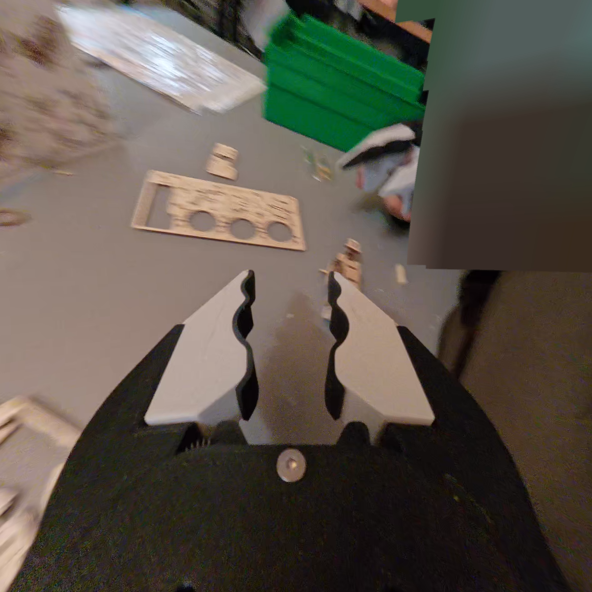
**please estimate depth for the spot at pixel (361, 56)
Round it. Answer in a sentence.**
I'd say 0.47 metres.

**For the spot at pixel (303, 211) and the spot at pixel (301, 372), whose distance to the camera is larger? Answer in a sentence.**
The spot at pixel (303, 211) is further.

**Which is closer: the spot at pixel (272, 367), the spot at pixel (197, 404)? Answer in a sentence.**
The nearer one is the spot at pixel (197, 404).

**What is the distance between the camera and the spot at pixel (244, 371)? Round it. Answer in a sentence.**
The depth is 0.07 metres.

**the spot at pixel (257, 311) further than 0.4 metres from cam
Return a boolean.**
False

